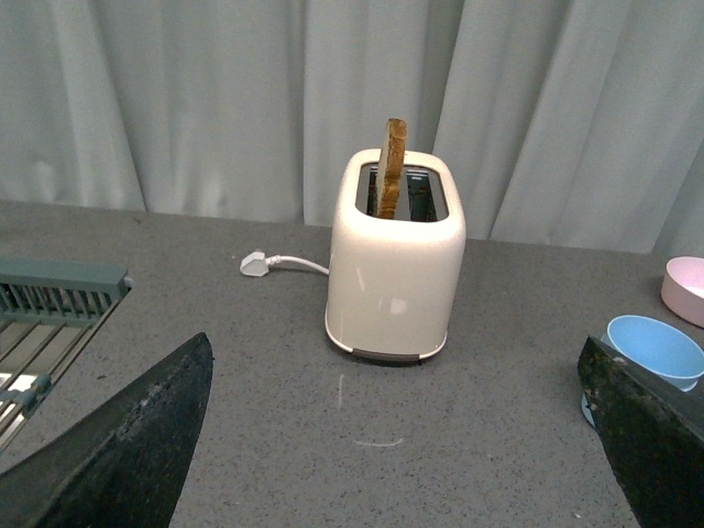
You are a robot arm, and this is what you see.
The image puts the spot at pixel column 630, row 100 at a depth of 58.7 cm.
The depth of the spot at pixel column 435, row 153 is 63.3 cm.
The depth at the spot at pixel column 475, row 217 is 70.3 cm.
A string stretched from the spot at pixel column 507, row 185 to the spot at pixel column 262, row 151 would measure 38.0 cm.
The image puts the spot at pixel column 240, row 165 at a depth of 69.1 cm.
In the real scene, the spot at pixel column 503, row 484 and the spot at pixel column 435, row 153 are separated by 43.7 cm, point to point.
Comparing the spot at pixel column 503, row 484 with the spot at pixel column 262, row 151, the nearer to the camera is the spot at pixel column 503, row 484.
